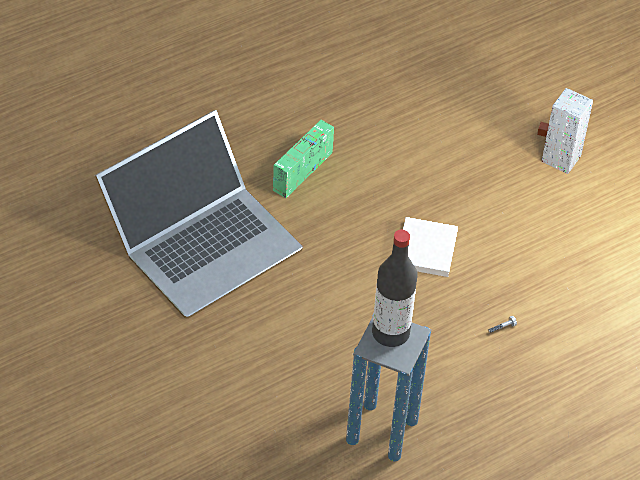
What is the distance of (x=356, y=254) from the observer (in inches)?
170.79

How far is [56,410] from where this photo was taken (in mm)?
4039

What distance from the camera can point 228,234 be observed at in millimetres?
4343

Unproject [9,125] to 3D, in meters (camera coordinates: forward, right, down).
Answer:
(4.544, -0.736, -0.272)

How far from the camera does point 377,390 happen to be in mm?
4023

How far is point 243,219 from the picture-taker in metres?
4.37

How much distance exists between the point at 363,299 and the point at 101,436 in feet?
2.20

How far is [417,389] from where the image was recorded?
155.29 inches

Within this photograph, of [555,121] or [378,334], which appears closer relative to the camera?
[378,334]

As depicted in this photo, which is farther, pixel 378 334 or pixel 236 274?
pixel 236 274

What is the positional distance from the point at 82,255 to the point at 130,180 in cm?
20.5

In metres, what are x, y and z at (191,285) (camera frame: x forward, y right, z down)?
(4.248, -0.285, 0.101)

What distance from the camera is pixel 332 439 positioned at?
402.1 centimetres

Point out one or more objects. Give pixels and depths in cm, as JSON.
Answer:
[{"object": "box", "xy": [431, 245], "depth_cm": 433.6}]

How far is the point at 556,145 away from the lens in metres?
4.47

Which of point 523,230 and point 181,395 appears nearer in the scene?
point 181,395

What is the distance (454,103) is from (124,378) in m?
1.12

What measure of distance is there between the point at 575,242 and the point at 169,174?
93.9 cm
